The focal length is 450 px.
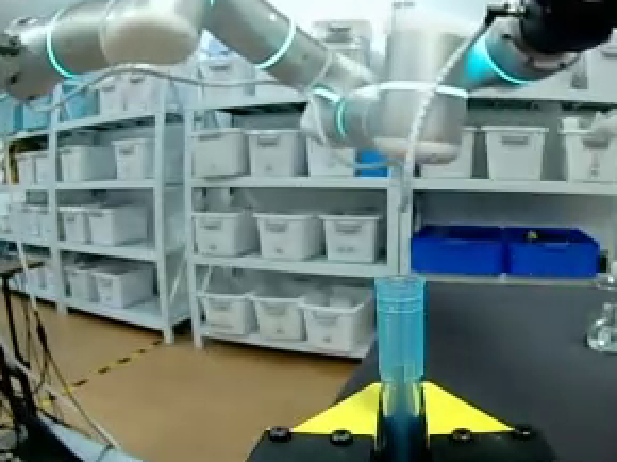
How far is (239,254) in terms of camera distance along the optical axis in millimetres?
2394

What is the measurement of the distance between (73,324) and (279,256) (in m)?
1.735

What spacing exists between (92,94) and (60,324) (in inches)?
66.22

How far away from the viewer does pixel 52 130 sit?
295.5 centimetres

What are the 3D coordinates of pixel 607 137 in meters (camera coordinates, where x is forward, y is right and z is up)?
(1.585, 1.260, 0.410)

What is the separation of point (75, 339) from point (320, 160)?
1934 mm

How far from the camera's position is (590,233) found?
6.989ft

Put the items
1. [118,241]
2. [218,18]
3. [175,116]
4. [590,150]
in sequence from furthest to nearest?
[118,241] → [175,116] → [590,150] → [218,18]

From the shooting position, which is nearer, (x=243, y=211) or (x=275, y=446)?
(x=275, y=446)

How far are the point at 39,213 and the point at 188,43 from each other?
3277mm

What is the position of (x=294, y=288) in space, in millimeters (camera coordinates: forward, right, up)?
(2478, -81, -314)

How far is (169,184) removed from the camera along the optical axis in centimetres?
260.2

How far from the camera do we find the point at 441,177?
1968mm

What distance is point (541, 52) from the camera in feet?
1.163

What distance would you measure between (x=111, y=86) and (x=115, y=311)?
4.785ft

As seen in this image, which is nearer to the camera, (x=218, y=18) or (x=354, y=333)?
(x=218, y=18)

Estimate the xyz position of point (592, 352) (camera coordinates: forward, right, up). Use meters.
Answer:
(0.446, 0.333, -0.150)

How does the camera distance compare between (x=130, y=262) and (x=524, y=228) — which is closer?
(x=524, y=228)

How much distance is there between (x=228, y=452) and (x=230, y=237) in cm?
115.5

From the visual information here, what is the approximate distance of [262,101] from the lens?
2.262 meters

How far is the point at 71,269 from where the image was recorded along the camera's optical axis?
302.4 centimetres

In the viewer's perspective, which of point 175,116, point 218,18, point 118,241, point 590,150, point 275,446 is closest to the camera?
point 275,446

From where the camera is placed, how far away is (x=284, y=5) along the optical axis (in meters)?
2.703
